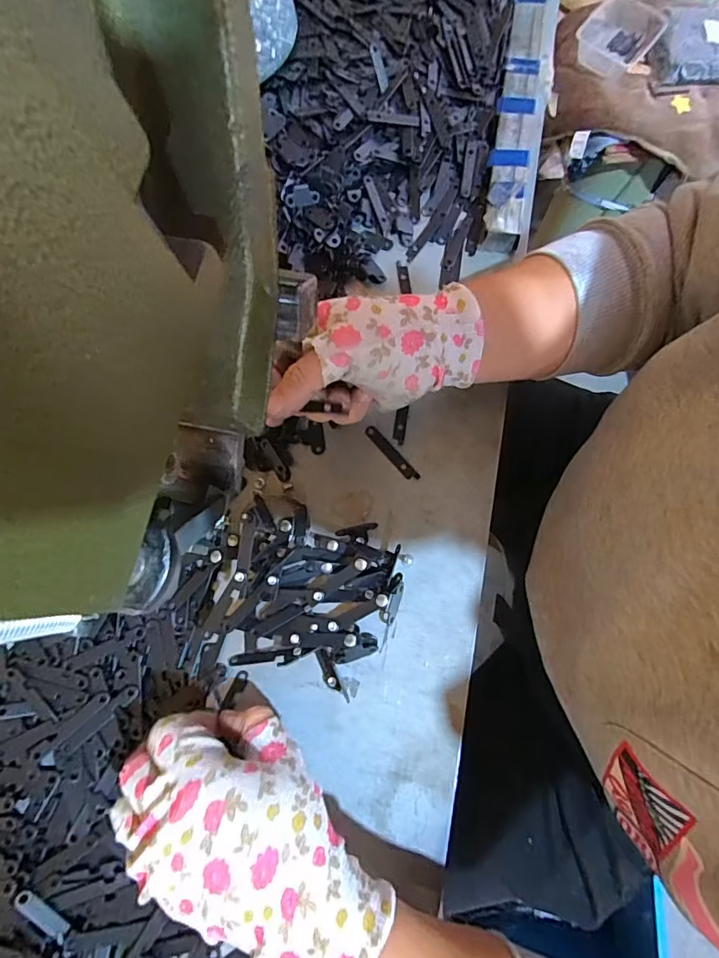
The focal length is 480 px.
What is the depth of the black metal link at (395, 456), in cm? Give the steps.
Endpoints: (367, 427), (417, 480)
Physical span ≈ 5.4 cm
Span in the image = √((417 - 367)² + (480 - 427)²) = 73 px
Depth = focal length × physical span / span in the image = 480 × 5.4 / 73 = 35.5 cm
